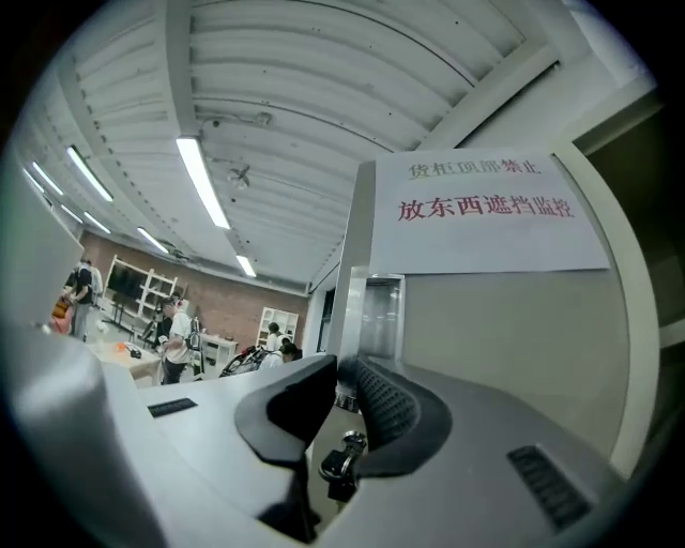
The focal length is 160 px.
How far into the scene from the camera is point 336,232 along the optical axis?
229.2 cm

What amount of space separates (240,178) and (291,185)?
626 mm

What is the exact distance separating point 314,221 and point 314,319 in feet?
9.315

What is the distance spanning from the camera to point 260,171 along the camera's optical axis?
4.491 ft

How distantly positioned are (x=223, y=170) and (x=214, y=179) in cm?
23.3

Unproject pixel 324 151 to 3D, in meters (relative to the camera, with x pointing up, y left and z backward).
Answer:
(1.038, 0.167, -1.149)

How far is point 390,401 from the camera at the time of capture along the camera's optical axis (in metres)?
0.065

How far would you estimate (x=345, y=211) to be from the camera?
1839 mm

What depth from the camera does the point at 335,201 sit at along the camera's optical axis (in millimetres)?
1710

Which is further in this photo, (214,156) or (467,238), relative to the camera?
(214,156)

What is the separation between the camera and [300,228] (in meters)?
2.296

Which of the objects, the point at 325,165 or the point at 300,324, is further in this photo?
the point at 300,324

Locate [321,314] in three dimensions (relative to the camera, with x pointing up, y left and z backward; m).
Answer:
(-1.029, 0.624, -4.242)

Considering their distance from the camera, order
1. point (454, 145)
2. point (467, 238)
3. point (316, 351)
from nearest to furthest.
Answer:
1. point (467, 238)
2. point (454, 145)
3. point (316, 351)

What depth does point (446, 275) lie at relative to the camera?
11.5 centimetres

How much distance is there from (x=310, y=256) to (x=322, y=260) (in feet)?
0.851

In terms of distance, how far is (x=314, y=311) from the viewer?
4230 mm

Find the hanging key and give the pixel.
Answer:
[345,462]
